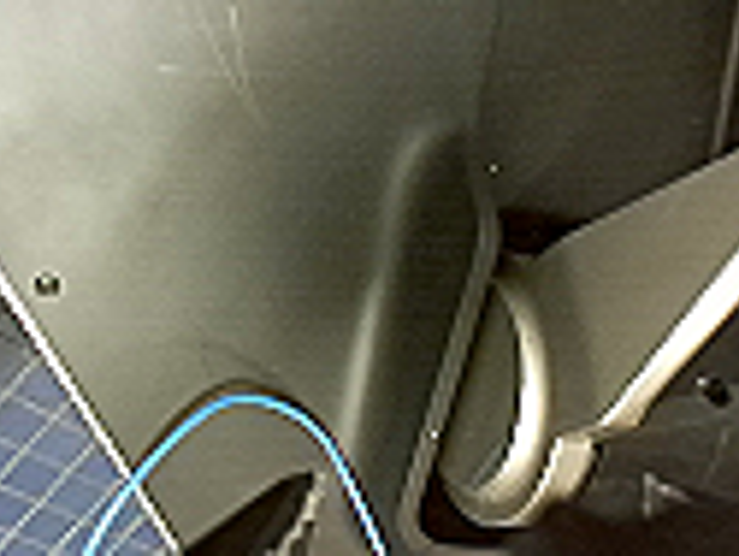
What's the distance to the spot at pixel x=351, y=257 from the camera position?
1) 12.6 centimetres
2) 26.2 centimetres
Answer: 2) 26.2 centimetres
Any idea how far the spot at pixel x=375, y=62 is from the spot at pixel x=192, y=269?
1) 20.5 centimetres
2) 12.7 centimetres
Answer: 2) 12.7 centimetres
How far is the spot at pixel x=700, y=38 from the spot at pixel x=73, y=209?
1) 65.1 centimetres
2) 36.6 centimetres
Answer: 2) 36.6 centimetres
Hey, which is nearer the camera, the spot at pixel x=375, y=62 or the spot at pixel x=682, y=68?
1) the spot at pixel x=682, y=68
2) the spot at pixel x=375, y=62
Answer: 2) the spot at pixel x=375, y=62
